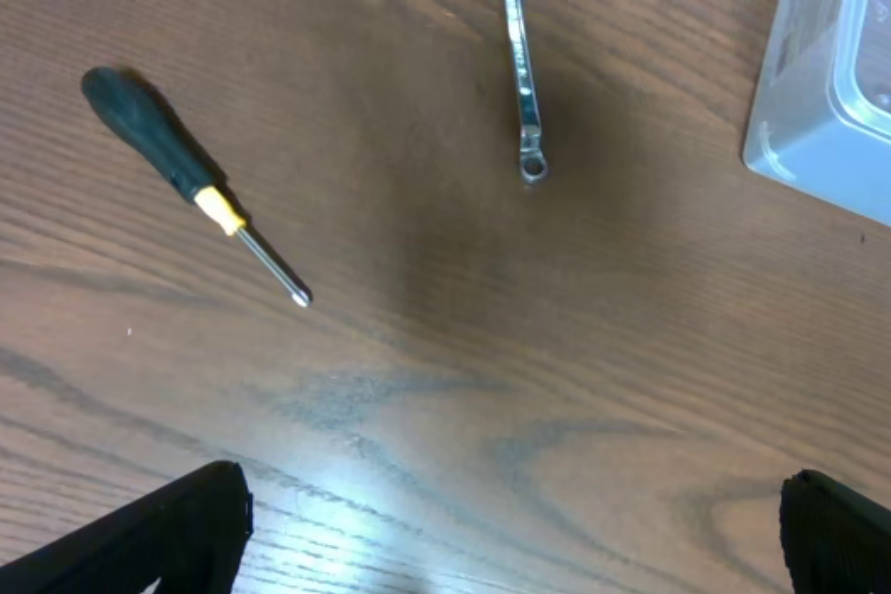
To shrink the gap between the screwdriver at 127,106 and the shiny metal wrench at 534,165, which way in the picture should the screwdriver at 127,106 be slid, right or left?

right

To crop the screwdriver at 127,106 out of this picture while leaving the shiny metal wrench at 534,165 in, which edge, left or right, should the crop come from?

left

